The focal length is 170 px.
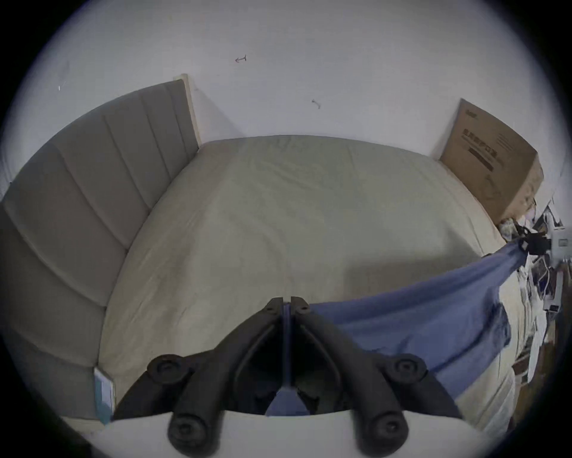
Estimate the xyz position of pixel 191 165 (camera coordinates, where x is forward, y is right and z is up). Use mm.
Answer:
(574, -376, 255)

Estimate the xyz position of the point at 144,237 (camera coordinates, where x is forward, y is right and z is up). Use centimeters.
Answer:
(34.1, -36.9, -1.9)

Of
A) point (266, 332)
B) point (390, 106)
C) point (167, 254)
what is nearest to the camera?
point (266, 332)

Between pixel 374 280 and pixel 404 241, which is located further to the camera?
pixel 404 241

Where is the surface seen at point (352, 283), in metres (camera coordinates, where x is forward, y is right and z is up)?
(0.277, 0.118, -0.095)

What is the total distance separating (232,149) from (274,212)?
0.442 metres

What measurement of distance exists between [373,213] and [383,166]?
0.322 metres

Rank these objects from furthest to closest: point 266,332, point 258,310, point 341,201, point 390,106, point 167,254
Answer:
1. point 390,106
2. point 341,201
3. point 167,254
4. point 258,310
5. point 266,332

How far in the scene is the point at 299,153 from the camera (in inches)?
23.46

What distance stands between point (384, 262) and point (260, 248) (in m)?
0.252

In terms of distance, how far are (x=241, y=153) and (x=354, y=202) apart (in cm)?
46.4

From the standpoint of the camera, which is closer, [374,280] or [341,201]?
[374,280]

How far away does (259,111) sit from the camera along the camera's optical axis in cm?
65.4

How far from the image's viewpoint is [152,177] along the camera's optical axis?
15.77 inches

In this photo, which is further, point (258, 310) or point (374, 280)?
point (374, 280)

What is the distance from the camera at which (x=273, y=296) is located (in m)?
0.264

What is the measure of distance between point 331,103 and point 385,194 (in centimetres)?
51.3

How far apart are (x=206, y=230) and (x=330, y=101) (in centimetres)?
74.8

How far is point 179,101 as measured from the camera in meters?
0.462

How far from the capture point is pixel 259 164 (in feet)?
1.782

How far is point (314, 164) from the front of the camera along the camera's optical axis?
0.545 metres

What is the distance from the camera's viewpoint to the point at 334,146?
26.02 inches

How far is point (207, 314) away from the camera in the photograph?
239mm
